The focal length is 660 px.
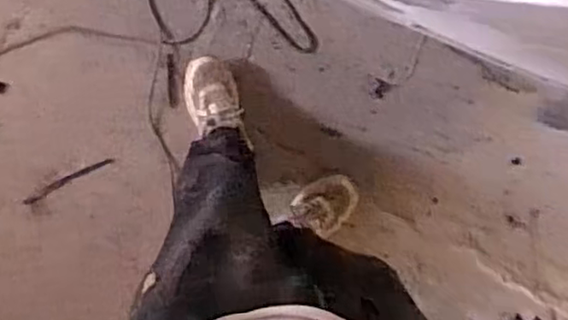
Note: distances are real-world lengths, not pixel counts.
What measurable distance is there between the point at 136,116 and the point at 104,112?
0.238ft

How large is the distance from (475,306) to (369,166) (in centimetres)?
37.9

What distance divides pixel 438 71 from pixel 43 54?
2.880 feet

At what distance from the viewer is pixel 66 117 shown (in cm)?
146.0

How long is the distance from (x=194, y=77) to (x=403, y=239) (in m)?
0.575

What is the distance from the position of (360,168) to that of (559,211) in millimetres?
449

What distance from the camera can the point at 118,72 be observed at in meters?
1.444

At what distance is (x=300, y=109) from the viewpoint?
1.434 metres

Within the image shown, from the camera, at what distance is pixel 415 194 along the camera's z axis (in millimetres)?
1487

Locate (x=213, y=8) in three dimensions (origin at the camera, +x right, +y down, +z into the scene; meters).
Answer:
(-0.157, -0.335, 1.427)

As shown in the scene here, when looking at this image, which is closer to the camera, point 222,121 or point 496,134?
point 222,121

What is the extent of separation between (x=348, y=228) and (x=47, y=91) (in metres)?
0.732

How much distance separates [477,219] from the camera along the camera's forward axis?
150.7cm

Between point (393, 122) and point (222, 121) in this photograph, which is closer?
point (222, 121)

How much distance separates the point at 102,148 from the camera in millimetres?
1476

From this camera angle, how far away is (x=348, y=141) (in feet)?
4.751

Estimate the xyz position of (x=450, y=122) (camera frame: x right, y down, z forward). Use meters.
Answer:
(0.365, -0.084, 1.484)

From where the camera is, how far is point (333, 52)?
142.1 centimetres

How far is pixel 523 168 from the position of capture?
1.484 m

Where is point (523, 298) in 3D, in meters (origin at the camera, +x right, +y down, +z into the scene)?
(0.519, 0.298, 1.510)
